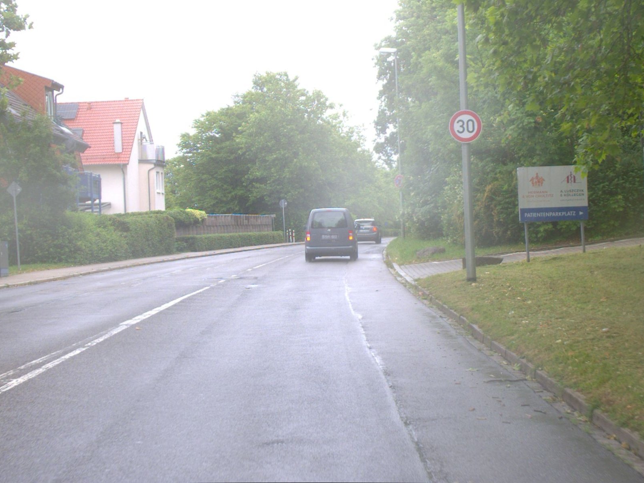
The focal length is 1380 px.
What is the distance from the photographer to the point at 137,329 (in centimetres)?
1913

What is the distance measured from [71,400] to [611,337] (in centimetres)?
547

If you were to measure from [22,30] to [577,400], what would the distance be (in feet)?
64.9

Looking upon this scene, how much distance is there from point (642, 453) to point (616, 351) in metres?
3.79

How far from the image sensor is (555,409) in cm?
1110

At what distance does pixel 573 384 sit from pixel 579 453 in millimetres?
2735

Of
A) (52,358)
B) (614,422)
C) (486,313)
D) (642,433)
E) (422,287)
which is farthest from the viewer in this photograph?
(422,287)

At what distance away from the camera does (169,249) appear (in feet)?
217

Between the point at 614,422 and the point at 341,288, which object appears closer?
the point at 614,422

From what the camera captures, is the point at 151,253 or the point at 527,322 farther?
the point at 151,253

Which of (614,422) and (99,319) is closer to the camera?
(614,422)

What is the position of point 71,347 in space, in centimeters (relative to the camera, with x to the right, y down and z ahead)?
(-304, 128, 1671)

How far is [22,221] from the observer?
51611 millimetres

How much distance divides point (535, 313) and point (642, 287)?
323 centimetres

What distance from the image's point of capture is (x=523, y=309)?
1843cm

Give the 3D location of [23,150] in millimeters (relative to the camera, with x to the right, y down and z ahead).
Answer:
(-11467, -3471, 52773)

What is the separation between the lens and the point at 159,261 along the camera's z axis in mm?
54581

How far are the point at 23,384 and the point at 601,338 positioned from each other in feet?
18.8

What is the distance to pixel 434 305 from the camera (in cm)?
2270

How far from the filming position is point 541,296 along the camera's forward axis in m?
20.5

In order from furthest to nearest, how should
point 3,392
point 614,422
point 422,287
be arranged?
1. point 422,287
2. point 3,392
3. point 614,422

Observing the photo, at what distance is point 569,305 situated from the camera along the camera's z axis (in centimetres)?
1886

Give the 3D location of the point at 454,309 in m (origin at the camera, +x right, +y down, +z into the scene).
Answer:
(2.09, 1.07, 21.77)
